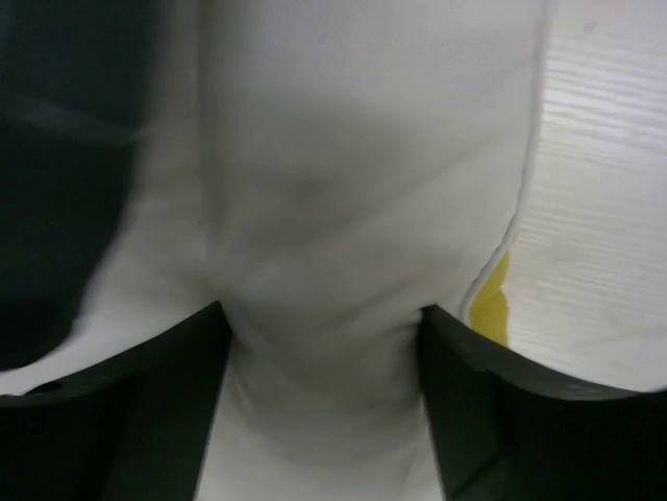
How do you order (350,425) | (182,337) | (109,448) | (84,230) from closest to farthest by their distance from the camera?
(109,448), (182,337), (350,425), (84,230)

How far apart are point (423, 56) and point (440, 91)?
1.4 cm

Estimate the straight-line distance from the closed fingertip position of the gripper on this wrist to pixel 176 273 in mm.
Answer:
82

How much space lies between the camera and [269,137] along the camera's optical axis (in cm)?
15.0

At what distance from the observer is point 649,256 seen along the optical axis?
0.18m

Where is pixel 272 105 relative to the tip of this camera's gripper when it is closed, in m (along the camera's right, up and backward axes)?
(-0.018, 0.073, 0.000)

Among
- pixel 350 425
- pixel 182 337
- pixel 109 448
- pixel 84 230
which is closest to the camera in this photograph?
pixel 109 448

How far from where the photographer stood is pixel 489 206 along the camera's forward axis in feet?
0.58

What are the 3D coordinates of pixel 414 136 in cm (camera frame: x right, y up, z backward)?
(3.0, 4.4, -15.5)

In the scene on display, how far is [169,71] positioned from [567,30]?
16.9 centimetres

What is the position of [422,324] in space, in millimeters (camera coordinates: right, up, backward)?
(27, -22, -129)

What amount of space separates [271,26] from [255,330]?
108mm

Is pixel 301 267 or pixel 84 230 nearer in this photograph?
pixel 301 267

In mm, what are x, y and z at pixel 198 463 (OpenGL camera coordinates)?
(-37, -57, -111)

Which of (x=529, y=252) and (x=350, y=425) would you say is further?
(x=529, y=252)

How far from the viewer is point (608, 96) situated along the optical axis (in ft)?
0.56

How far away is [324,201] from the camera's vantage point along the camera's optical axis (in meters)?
0.14

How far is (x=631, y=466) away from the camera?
4.3 centimetres

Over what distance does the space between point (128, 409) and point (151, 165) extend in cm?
14.0

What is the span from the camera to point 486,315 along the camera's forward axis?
193 mm

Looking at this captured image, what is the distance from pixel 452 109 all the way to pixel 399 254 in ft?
0.21

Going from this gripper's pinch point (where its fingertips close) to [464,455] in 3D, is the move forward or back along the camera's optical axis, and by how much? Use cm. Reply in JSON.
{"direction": "back", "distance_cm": 6.1}

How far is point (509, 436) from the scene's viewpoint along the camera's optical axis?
64 millimetres

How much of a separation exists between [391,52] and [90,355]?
7.41 inches

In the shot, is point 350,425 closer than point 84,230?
Yes

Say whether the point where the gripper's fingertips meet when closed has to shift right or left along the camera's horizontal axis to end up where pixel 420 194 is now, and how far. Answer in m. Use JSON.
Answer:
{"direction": "right", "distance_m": 0.038}

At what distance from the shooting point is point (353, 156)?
148mm
